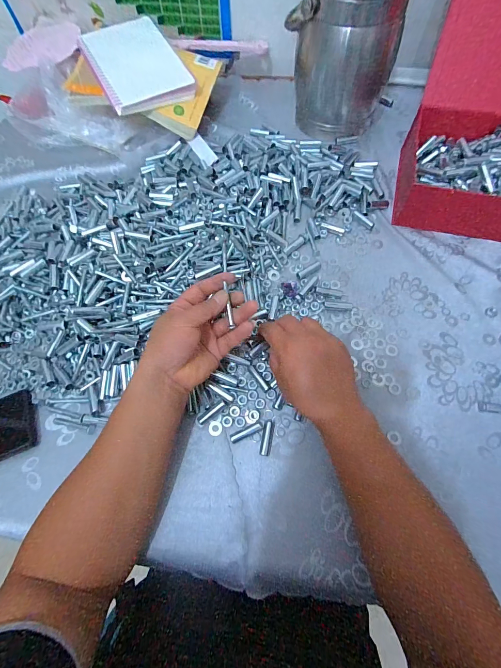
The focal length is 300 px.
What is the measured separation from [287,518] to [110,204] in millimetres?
533

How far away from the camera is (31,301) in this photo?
1.444ft

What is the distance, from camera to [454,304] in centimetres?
42.4

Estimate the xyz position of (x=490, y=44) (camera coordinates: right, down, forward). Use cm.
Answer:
(35.6, -42.9, 44.7)

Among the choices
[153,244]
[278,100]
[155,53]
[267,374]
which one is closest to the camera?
[267,374]

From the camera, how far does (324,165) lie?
52.3 cm

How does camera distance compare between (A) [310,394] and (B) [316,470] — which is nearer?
(A) [310,394]

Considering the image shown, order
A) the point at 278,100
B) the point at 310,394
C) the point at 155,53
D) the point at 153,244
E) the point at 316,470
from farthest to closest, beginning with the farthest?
1. the point at 278,100
2. the point at 155,53
3. the point at 153,244
4. the point at 316,470
5. the point at 310,394

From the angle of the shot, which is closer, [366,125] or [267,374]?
[267,374]

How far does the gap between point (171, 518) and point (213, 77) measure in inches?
28.29

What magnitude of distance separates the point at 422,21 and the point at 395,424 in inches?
29.45

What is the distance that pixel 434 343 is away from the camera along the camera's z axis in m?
0.405

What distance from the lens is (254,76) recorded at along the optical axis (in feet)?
2.181

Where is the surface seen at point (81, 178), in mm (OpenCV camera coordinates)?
(-311, -287, 556)

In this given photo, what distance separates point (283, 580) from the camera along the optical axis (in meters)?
0.318

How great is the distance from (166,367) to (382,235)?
39.0 cm

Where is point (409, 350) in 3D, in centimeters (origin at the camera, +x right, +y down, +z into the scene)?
(21.1, 2.2, 40.2)

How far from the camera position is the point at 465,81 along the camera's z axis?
1.543 feet

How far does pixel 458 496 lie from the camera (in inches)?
13.12

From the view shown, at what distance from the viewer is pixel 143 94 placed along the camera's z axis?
521 mm

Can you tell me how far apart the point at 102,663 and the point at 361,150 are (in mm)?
864

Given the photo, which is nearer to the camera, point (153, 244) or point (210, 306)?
point (210, 306)

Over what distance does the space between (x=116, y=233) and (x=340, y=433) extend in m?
0.408
